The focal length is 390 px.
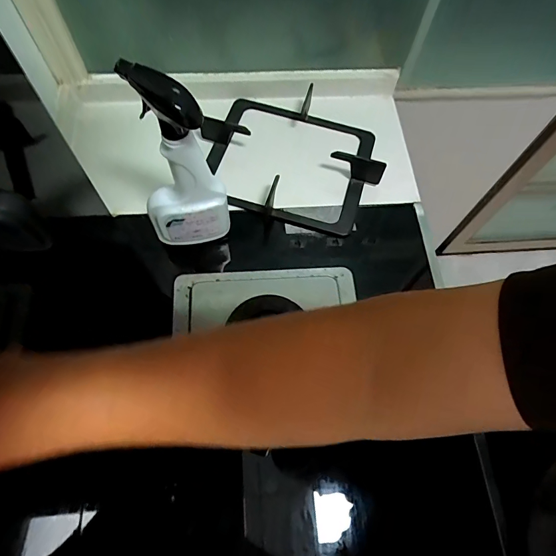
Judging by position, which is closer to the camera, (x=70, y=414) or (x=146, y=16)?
(x=70, y=414)

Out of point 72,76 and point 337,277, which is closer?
point 337,277

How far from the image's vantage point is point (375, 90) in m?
0.737

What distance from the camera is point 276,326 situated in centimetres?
25.6

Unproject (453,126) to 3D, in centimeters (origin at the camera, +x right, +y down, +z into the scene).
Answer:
(44.2, -38.3, 98.3)

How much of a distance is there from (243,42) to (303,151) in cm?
41.2

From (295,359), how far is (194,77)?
64.6 cm

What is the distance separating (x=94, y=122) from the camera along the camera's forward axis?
0.722m

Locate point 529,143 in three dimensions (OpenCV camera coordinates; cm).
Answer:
(65.0, -34.6, 100.7)

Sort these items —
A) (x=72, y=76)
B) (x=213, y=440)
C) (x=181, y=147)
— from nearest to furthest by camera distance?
(x=213, y=440)
(x=181, y=147)
(x=72, y=76)

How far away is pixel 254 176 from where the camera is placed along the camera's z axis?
74.0cm

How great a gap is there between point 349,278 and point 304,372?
36.5cm

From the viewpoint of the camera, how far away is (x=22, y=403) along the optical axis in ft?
0.634

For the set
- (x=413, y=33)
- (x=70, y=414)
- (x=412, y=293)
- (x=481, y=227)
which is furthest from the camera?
(x=481, y=227)

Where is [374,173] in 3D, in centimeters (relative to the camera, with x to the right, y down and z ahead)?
(16.0, -17.3, 64.8)

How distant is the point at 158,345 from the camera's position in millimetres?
236

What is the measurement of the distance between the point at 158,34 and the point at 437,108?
0.613 meters

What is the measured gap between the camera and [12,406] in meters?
0.192

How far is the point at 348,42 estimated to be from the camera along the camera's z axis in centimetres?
72.9

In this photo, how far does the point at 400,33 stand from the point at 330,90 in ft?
0.545

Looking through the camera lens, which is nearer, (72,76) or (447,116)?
(72,76)

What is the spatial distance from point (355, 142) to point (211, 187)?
315 millimetres

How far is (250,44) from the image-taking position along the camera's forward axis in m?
0.900
